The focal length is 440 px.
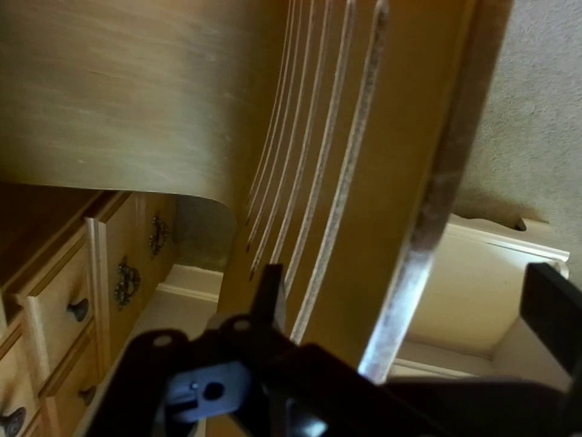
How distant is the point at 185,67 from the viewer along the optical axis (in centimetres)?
49.8

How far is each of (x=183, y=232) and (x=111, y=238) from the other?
0.423 metres

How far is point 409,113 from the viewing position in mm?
128

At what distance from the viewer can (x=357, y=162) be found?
170 mm

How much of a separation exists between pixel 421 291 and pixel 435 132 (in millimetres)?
50

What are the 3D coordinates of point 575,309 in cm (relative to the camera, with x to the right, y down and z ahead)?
(8.1, 2.6, 12.1)

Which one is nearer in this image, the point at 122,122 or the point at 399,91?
the point at 399,91

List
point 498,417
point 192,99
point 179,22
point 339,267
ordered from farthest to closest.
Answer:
1. point 192,99
2. point 179,22
3. point 339,267
4. point 498,417

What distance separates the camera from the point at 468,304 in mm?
987

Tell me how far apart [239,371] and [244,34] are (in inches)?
16.98

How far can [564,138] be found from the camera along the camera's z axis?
872 mm

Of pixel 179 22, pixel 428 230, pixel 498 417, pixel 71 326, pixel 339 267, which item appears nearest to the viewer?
pixel 498 417

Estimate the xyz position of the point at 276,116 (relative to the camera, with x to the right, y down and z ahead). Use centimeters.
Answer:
(-1.3, -9.0, 39.6)

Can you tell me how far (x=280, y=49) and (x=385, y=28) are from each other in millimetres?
348

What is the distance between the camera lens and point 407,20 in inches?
5.28

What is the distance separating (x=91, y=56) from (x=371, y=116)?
445 mm

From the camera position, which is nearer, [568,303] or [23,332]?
[568,303]

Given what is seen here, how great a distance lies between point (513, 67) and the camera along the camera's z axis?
0.813 meters

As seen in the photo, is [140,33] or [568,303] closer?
[568,303]

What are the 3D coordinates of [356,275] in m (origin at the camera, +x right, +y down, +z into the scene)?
(0.024, 0.021, 0.160)

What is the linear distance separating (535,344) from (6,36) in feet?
3.323

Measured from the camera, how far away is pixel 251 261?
373mm

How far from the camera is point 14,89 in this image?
20.87 inches
